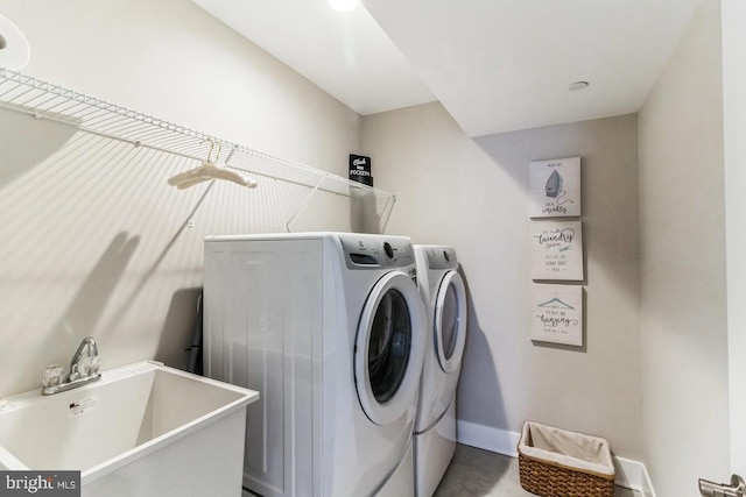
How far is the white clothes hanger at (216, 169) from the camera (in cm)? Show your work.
Endpoints: (167, 184), (257, 184)
True size ≈ 35.6 cm
Size in the image = 257 - 167 = 90 px
Focal length ≈ 340 px
Distance from the camera = focal length × true size / size in the image = 340 × 35.6 / 90 = 134.5 cm
